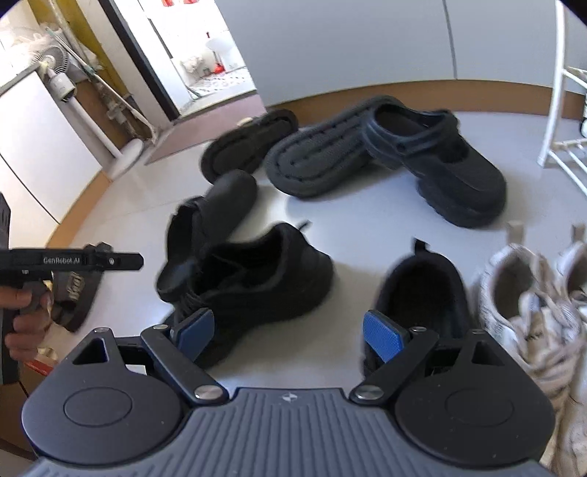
Seen from the camera, the spot at pixel [429, 175] lies at a depth of 33.8 centimetres.
distance from the spot at pixel [429, 175] to the spot at pixel [189, 174] is roughly 65.8 centimetres
Checking the spot at pixel [432, 83] against the spot at pixel [189, 174], the farther from the camera turns out to be the spot at pixel [189, 174].
In this image, the depth of the spot at pixel [469, 82] is roughly 44.8 centimetres.
